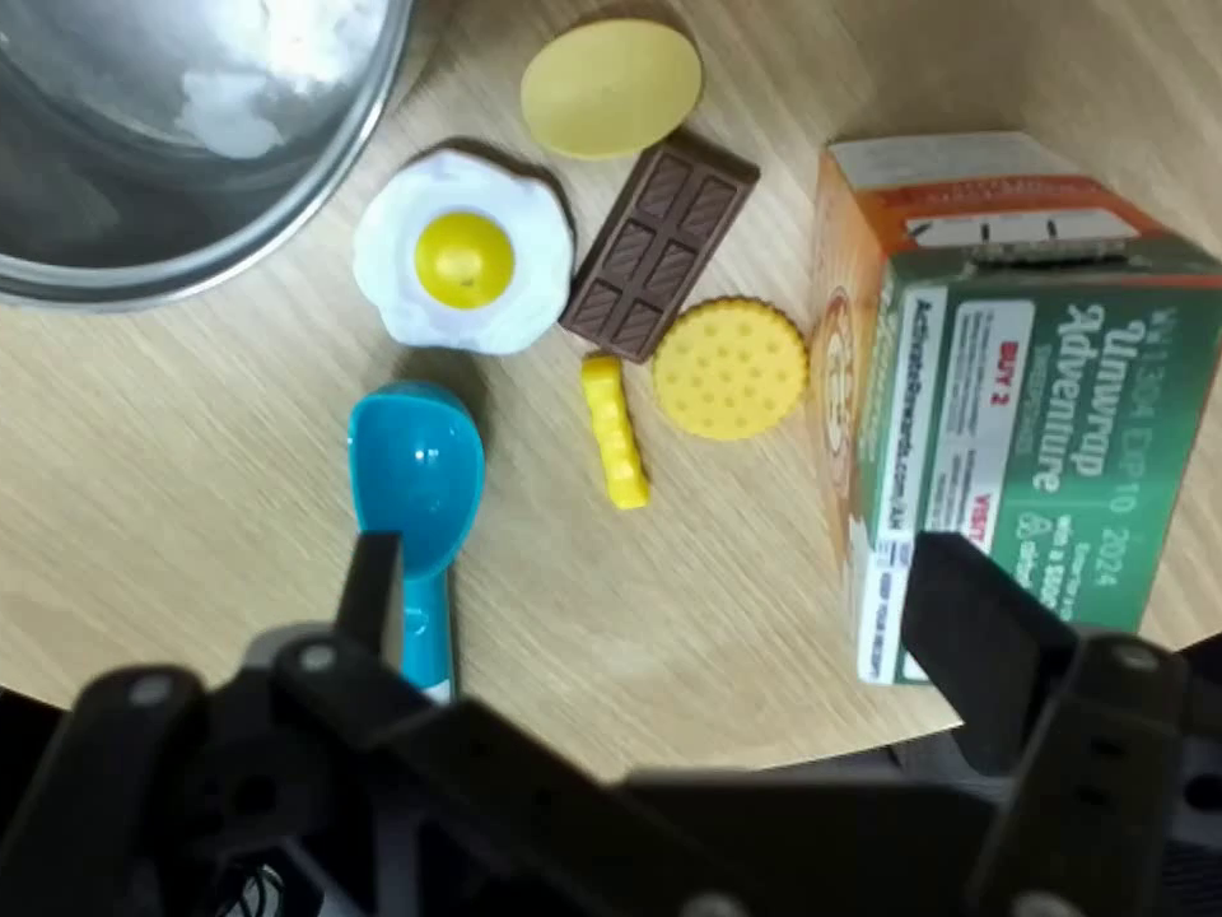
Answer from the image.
How far from the camera would you say the toy fried egg is? 28.4 cm.
For a 10 cm opening, is the toy fried egg narrow enough? Yes or no? Yes.
Teleop here, how wide is the chocolate bar so I can set the jaws? 3.1 cm.
What's the distance to the blue scoop from the camera position? 31.0 cm.
Guess the length of the chocolate bar. 6.4 cm.
The chocolate bar — depth? 26.2 cm.
